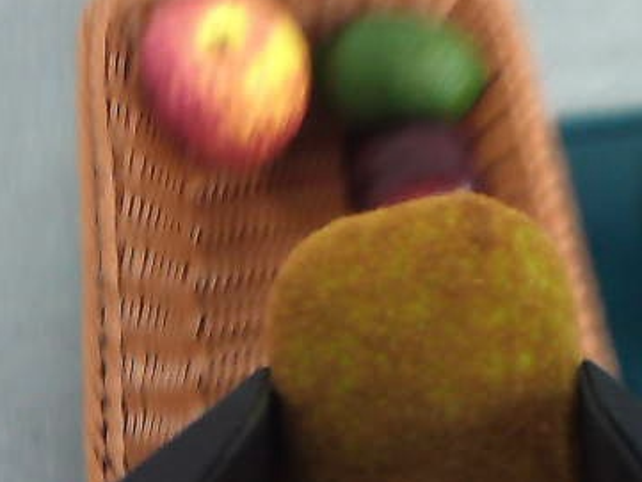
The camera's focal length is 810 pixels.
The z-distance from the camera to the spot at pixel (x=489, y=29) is 14.3 inches.
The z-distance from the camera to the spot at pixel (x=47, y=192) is 15.8 inches.
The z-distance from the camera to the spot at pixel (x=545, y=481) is 4.3 inches.
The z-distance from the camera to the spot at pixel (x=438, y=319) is 4.3 inches.
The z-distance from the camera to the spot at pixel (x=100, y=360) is 12.6 inches.
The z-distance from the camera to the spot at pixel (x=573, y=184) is 15.9 inches.
